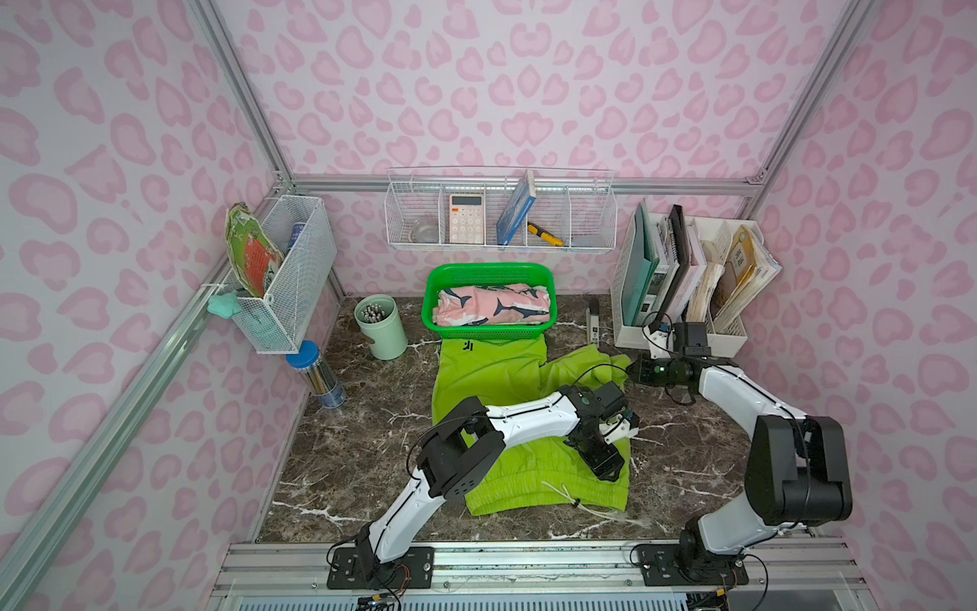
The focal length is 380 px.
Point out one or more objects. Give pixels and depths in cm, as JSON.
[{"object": "pink shark print shorts", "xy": [512, 304], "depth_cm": 100.6}, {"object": "mint green cup", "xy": [379, 317], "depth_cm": 94.7}, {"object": "blue lid pencil jar", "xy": [320, 378], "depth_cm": 88.3}, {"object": "brown paper envelopes", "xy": [749, 269], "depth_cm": 92.5}, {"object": "dark green folder", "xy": [643, 267], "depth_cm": 87.9}]
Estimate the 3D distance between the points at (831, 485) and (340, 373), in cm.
103.0
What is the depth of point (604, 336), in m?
1.121
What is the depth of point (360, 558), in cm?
65.1
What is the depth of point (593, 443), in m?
0.763
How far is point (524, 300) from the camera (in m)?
1.014
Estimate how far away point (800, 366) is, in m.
0.890
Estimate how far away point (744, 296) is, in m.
0.983
